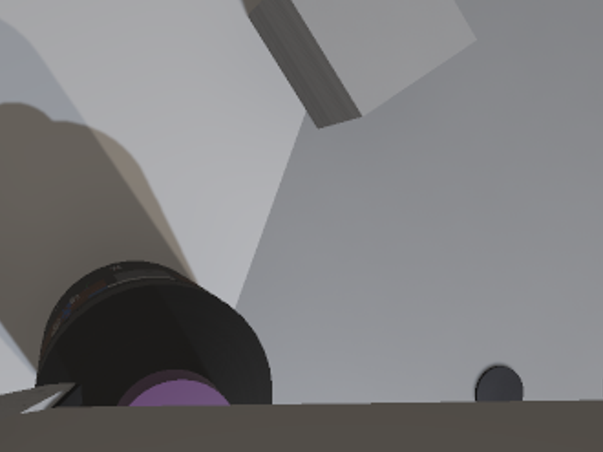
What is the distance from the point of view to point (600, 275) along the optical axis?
39.6cm

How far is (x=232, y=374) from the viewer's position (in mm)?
232

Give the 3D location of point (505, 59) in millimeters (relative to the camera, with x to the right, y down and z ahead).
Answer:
(96, -78, 379)

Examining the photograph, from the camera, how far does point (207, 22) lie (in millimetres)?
340

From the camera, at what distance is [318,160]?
0.36 metres

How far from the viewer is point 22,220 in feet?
1.06

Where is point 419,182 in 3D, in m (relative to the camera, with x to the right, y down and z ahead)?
(0.053, -0.020, 0.369)

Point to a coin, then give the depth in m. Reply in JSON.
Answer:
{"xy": [499, 385], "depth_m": 0.381}

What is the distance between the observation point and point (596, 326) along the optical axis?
15.61 inches

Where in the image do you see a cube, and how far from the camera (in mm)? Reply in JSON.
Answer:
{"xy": [360, 22], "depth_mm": 298}

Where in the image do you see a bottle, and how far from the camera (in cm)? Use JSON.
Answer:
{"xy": [152, 343], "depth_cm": 22.5}

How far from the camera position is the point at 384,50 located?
0.989 feet

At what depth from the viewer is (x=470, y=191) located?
1.234 ft
